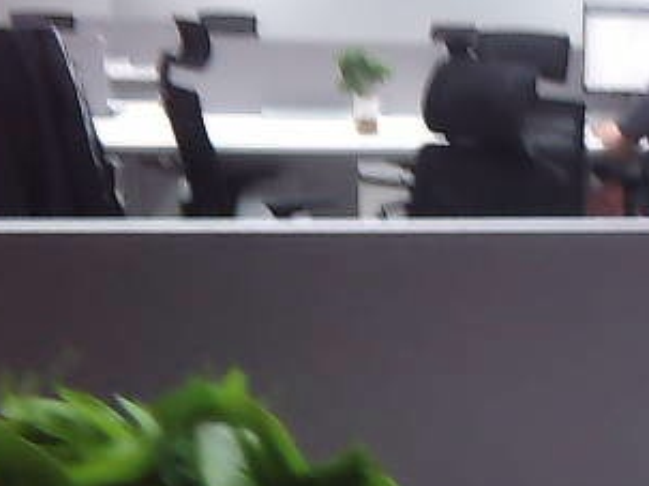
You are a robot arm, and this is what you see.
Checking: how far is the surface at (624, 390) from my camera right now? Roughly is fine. approximately 69 cm
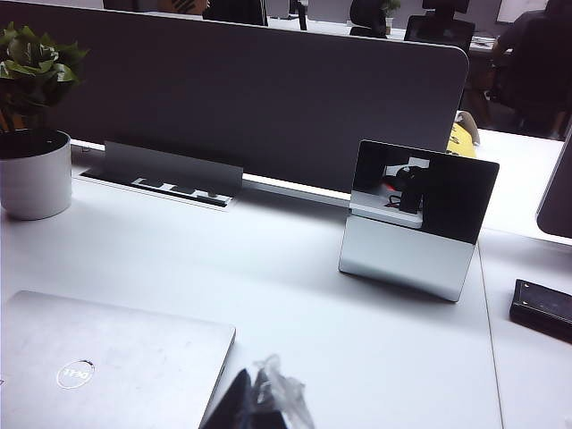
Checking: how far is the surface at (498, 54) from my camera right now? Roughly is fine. approximately 346 cm
